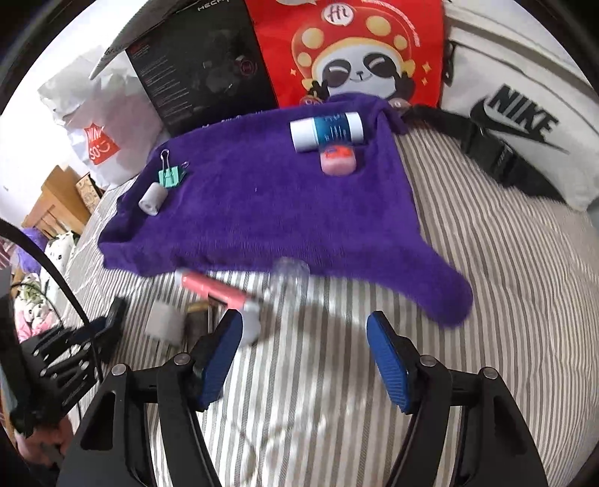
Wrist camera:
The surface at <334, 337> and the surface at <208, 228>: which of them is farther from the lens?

Of the surface at <334, 337> and the surface at <208, 228>, the more distant from the viewpoint is the surface at <208, 228>.

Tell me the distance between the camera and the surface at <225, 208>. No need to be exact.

The distance from the camera to the surface at <225, 208> is 220 mm.

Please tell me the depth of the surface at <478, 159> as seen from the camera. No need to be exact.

From the lens, the surface at <478, 159> is about 189 mm away.

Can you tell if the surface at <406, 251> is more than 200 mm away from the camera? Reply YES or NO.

NO

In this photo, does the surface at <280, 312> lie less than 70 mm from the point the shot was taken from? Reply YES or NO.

NO

